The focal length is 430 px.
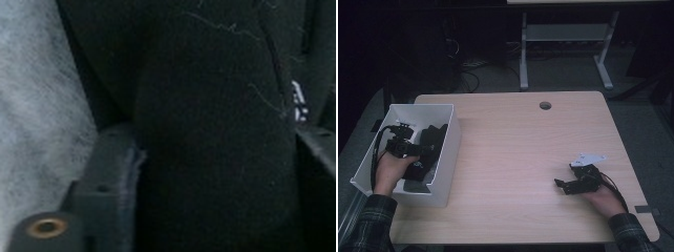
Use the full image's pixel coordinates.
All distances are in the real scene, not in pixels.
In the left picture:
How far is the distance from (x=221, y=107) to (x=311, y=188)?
2.4 cm

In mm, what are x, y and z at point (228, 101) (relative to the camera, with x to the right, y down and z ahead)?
(12, -5, 87)

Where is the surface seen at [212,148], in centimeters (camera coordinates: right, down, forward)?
(0.9, 0.5, 8.5)

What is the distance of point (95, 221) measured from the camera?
75 millimetres

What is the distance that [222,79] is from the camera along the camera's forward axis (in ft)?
0.290

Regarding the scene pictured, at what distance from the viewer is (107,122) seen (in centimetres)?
10.8

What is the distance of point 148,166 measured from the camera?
0.292 feet

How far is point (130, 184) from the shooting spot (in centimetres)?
8.2

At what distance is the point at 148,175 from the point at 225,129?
0.018m

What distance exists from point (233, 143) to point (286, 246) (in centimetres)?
2.2

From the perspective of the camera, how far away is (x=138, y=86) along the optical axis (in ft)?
0.314

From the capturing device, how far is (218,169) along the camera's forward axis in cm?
8.4

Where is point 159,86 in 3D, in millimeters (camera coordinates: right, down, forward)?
(-2, -8, 91)

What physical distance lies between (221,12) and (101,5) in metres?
0.029

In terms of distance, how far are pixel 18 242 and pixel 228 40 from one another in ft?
0.182

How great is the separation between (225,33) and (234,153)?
2.5 centimetres

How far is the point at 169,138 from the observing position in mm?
88

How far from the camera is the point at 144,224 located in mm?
85
